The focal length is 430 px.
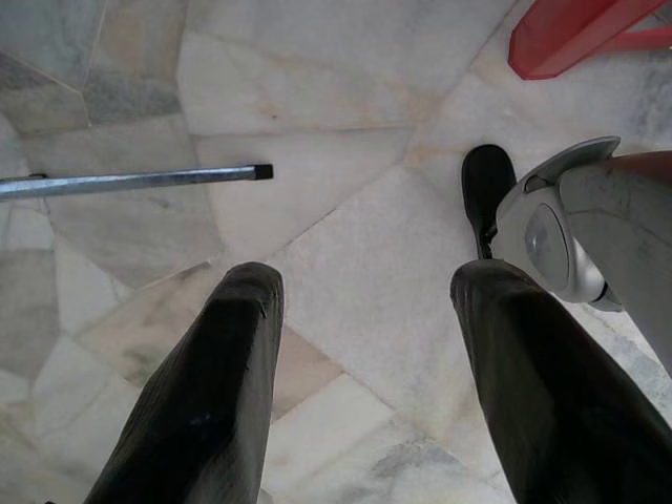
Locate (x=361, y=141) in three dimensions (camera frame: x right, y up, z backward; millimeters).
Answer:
(30, 158, -621)

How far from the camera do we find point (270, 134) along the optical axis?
2.087 feet

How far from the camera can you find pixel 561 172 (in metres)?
0.270

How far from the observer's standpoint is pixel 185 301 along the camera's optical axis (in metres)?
0.726

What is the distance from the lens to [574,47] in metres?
0.428

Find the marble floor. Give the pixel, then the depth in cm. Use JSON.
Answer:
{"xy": [314, 106], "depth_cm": 61.9}

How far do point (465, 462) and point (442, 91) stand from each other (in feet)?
1.929

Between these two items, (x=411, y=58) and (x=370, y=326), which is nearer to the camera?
(x=411, y=58)

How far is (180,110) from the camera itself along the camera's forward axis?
2.126 feet

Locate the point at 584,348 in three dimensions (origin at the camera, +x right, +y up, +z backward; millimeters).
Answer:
(37, -15, -65)

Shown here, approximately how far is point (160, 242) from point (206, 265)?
8.8 cm

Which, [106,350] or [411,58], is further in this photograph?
[106,350]

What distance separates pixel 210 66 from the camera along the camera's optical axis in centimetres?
62.6

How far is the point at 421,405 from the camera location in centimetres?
69.3

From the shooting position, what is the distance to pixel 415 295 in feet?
2.150

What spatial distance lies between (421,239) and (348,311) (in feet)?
0.533

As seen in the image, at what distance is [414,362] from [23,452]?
0.871 meters

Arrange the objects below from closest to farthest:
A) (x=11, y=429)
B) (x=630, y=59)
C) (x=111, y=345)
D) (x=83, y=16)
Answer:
(x=630, y=59) < (x=83, y=16) < (x=111, y=345) < (x=11, y=429)
